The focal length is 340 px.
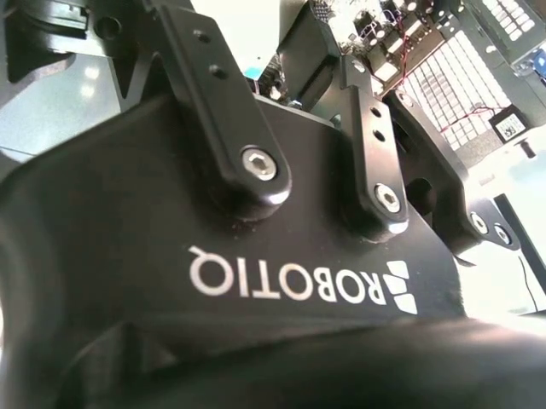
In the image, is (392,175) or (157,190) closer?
(157,190)

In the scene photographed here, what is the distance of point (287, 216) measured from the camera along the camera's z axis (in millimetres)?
68

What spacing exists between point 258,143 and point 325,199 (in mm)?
20

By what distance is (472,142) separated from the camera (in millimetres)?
210

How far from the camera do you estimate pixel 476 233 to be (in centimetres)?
9.2

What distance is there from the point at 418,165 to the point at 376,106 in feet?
0.098

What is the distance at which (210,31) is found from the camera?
0.267ft

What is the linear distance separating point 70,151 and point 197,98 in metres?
0.025

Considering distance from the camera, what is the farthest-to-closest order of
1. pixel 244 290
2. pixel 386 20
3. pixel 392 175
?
pixel 386 20
pixel 392 175
pixel 244 290

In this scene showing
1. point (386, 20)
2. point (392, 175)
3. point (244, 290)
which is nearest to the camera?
point (244, 290)

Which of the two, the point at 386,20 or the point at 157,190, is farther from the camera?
the point at 386,20

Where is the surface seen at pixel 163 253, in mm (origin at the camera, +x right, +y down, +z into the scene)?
(-17, 8, 53)

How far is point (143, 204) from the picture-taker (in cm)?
5.6

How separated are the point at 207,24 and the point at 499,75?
0.669 feet

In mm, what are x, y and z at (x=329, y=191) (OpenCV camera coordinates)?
(13, -2, 77)

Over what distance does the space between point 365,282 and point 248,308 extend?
0.026 meters

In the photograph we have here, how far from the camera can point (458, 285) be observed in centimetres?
8.1

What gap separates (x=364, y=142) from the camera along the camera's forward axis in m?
0.084

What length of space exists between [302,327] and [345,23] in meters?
0.260

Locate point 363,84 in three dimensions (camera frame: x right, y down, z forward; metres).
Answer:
(0.029, -0.037, 0.107)

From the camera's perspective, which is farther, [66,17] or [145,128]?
[66,17]

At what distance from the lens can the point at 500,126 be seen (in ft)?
0.639

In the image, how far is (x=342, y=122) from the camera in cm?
9.5
